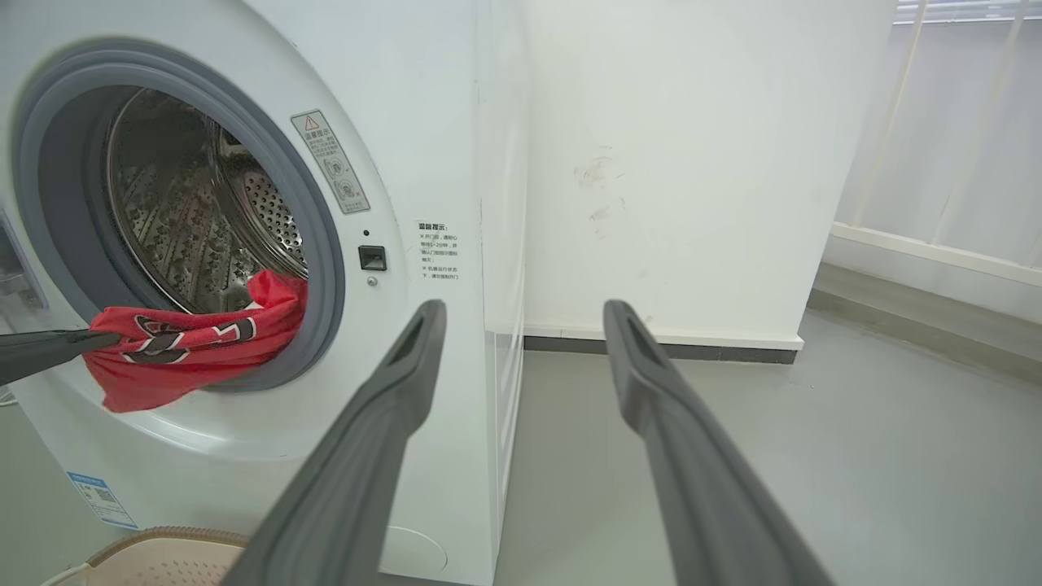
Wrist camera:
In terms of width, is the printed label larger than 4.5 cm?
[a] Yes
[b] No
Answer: b
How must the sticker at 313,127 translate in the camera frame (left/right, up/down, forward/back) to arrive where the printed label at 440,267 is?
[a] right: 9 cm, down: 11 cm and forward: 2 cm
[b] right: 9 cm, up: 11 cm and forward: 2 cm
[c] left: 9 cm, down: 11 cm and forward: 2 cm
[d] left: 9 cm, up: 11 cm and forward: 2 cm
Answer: a
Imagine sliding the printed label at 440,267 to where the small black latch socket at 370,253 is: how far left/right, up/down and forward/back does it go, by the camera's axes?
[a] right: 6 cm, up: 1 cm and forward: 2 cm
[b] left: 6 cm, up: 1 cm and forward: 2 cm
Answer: b
